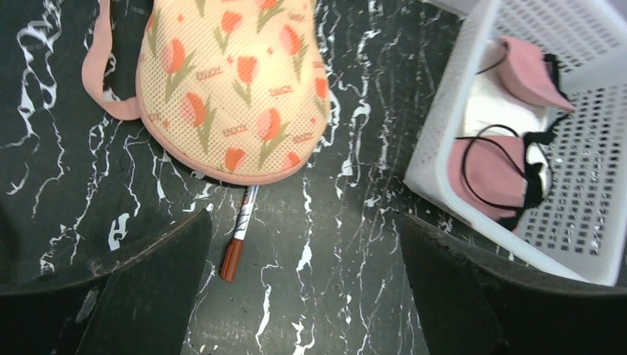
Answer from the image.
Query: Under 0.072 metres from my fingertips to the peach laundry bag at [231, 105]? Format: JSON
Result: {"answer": false}
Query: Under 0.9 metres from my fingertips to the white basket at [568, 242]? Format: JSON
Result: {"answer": true}
